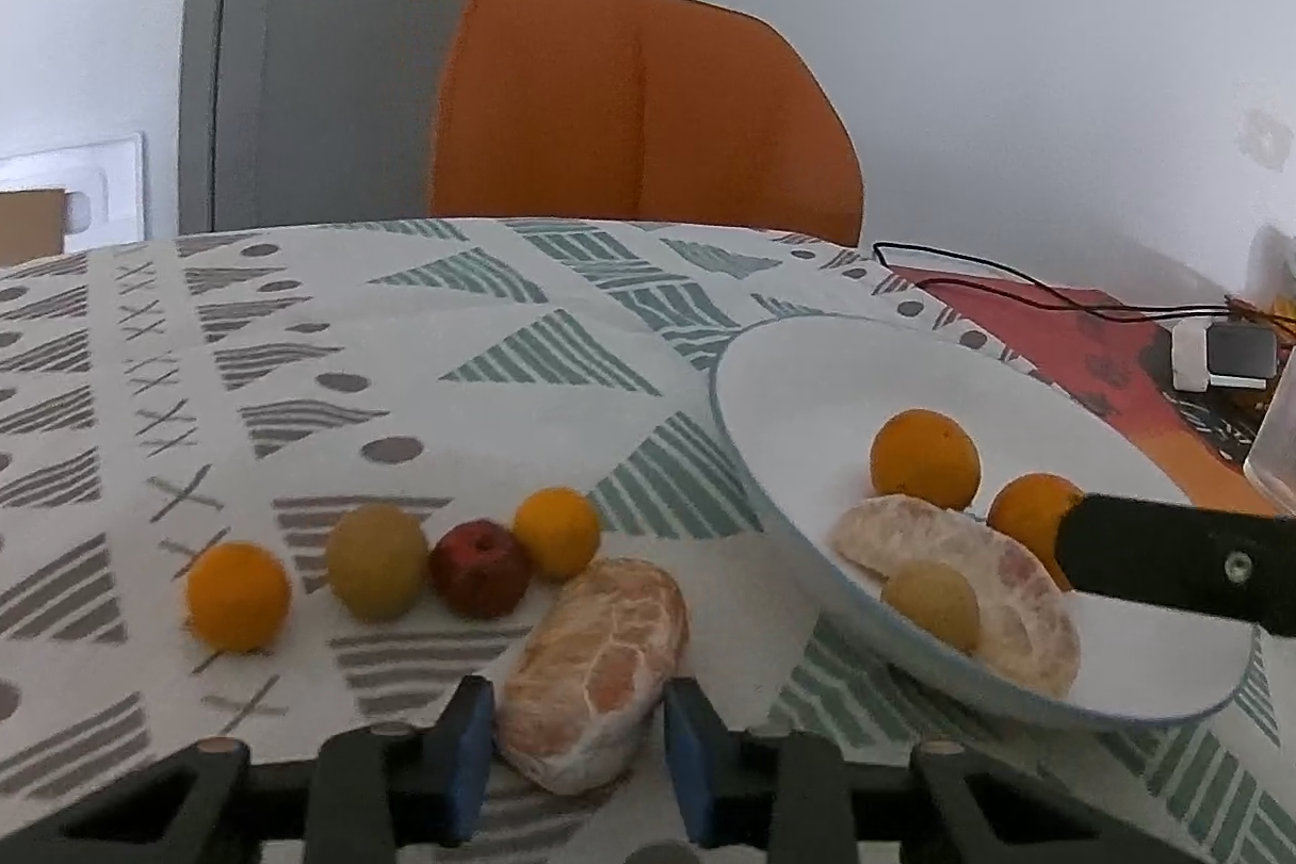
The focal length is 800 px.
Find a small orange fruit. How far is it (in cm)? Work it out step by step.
Pixel: (559, 531)
Edges: (527, 551), (595, 509)
Size in pixels = sqrt((595 - 527)**2 + (551 - 509)**2) = 80 px
True size ~ 2.0 cm
Depth = focal length * true size / size in pixels = 800 * 2.0 / 80 = 20.0 cm
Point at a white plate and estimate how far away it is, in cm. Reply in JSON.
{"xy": [802, 395], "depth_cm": 26.7}
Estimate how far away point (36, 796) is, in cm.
12.5
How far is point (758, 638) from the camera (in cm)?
20.1
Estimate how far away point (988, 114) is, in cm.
82.8
